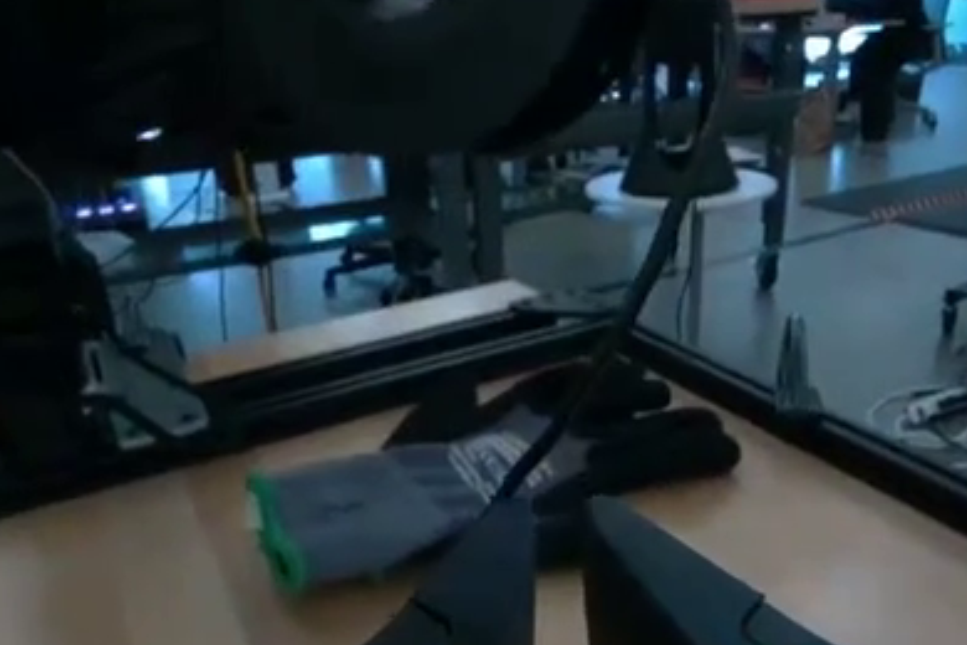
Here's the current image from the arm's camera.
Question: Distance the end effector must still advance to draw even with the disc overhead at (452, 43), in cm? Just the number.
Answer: 4.4

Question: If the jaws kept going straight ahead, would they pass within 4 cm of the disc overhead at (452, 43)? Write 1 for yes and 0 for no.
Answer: 0

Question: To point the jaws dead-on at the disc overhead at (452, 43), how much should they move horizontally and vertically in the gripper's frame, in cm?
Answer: left 1.5, up 6.3

